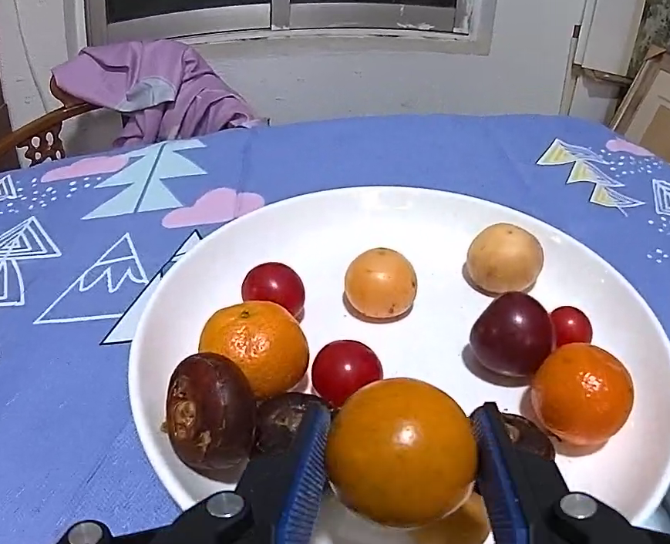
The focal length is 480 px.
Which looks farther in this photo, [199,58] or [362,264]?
[199,58]

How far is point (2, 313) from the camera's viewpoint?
264mm

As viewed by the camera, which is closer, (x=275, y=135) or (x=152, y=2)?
(x=275, y=135)

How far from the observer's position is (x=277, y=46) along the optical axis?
1.16 metres

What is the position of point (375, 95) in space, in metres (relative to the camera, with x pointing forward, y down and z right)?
(1.260, -0.495, 0.103)

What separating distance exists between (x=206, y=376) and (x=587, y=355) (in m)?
0.15

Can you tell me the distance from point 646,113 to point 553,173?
3.573 feet

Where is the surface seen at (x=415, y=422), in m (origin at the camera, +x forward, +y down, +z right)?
(0.099, 0.033, 0.017)

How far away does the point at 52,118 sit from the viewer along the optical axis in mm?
855

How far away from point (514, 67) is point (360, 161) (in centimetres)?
110.1

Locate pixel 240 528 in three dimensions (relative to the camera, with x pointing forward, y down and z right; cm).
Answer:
(7.3, 4.4, -1.8)

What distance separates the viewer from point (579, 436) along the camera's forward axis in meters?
0.16

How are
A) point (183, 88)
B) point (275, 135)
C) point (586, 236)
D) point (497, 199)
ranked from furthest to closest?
point (183, 88) → point (275, 135) → point (497, 199) → point (586, 236)

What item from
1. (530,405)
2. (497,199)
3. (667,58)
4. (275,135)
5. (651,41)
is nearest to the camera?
(530,405)

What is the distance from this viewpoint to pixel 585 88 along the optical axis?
1.27m

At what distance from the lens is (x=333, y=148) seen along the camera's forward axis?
1.408 feet

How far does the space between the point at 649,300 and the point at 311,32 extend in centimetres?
116.3

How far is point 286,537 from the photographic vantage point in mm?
73

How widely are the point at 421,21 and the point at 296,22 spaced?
36.3 cm

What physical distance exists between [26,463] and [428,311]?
0.741ft

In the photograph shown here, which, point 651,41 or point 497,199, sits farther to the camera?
point 651,41

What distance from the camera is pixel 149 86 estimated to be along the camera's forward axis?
86.1 centimetres

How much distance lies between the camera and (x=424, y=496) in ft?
0.31
